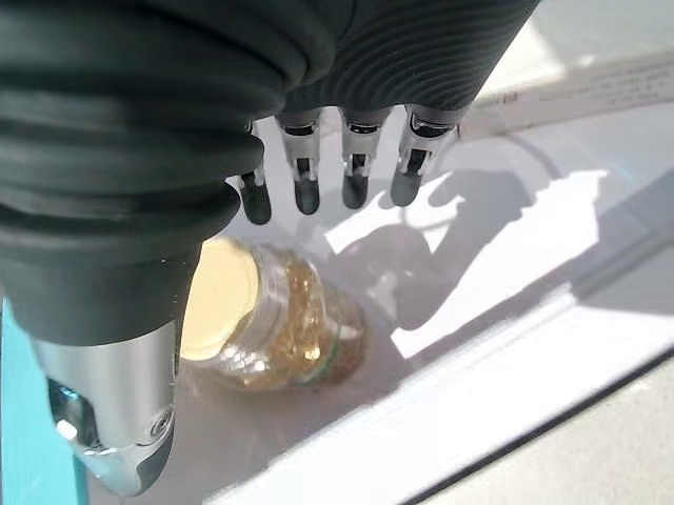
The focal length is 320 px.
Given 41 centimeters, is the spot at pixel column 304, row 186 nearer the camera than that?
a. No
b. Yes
b

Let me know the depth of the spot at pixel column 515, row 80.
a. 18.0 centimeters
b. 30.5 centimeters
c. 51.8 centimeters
a

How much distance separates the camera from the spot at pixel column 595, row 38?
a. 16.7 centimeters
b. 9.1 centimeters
a

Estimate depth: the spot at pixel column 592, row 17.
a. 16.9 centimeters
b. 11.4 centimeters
a

